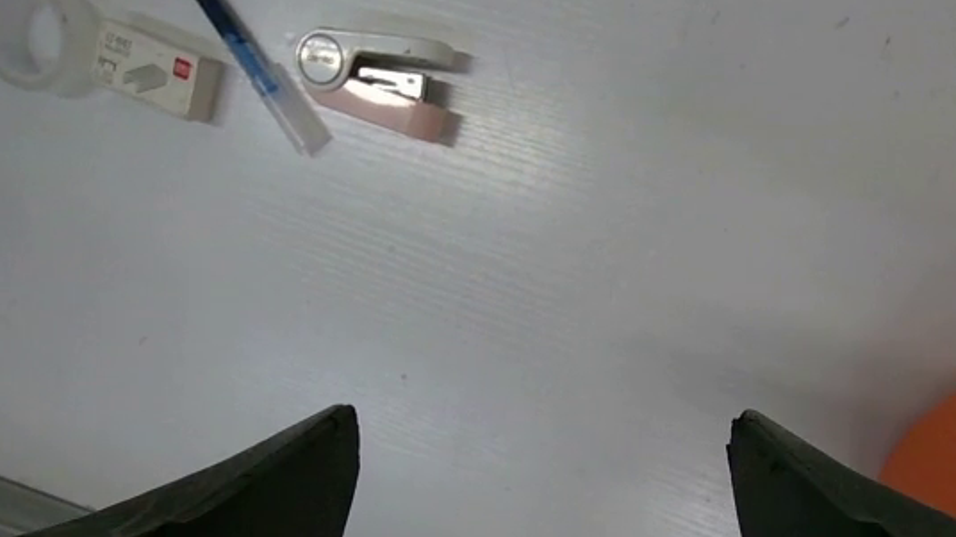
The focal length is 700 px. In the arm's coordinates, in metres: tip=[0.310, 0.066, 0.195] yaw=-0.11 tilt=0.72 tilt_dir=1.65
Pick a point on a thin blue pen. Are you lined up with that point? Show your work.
Thin blue pen: at (300, 123)
Where the gripper would land if lowered vertically: (623, 313)
Gap right in the image: about -0.154 m
Gap up in the image: about 0.088 m
Image right, in the arm's axes = (cos(yaw), sin(yaw)) = (cos(-0.11), sin(-0.11)) = (0.994, -0.110)
Image up, in the arm's axes = (-sin(yaw), cos(yaw)) = (0.110, 0.994)
Move = gap right * image right + gap up * image up = -0.154 * (0.994, -0.110) + 0.088 * (0.110, 0.994) = (-0.143, 0.104) m
Target = tip + move = (0.310, 0.066) + (-0.143, 0.104) = (0.167, 0.170) m
Distance to move = sqrt((-0.143)^2 + 0.104^2) = 0.177 m
Lined up (within 0.02 m)? 0.177 >= 0.02, so no
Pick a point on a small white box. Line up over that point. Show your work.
Small white box: at (138, 63)
Where the gripper would land if lowered vertically: (623, 313)
Gap right in the image: about -0.225 m
Gap up in the image: about 0.116 m
Image right, in the arm's axes = (cos(yaw), sin(yaw)) = (cos(-0.11), sin(-0.11)) = (0.994, -0.110)
Image up, in the arm's axes = (-sin(yaw), cos(yaw)) = (0.110, 0.994)
Move = gap right * image right + gap up * image up = -0.225 * (0.994, -0.110) + 0.116 * (0.110, 0.994) = (-0.211, 0.140) m
Target = tip + move = (0.310, 0.066) + (-0.211, 0.140) = (0.099, 0.206) m
Distance to move = sqrt((-0.211)^2 + 0.140^2) = 0.253 m
Lined up before moving (within 0.02 m)? 0.253 >= 0.02, so no
